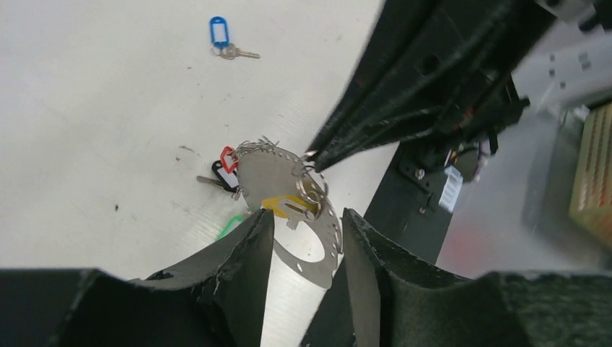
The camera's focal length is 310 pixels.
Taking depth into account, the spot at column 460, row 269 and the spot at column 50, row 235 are 506 millimeters apart.
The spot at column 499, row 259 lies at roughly 494 millimeters from the camera.
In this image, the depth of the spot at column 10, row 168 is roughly 301 millimeters.
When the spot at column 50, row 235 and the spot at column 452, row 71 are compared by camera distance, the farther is the spot at column 50, row 235.
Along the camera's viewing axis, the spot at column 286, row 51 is 455 millimeters out.
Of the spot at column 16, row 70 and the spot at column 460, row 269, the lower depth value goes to the spot at column 16, row 70.
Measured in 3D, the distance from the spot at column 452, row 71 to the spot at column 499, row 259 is 450 millimeters.
